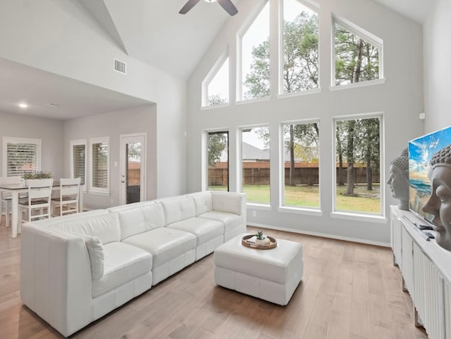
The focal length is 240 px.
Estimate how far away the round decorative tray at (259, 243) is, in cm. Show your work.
Opposite edges: (241, 240), (277, 244)
Real size ≈ 39.6 cm
Size in the image = √((277 − 241)² + (244 − 240)²) = 36 px
Depth = focal length × real size / size in the image = 240 × 39.6 / 36 = 264.0 cm
